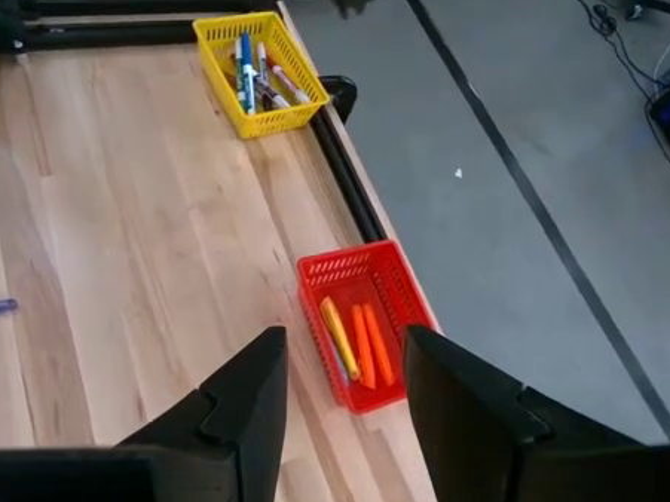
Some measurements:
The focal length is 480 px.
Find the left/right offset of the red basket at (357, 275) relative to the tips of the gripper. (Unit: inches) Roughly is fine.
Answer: 2 to the right
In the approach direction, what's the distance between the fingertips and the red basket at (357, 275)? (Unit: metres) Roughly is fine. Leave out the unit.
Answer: 0.39
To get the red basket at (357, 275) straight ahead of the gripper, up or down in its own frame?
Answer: down
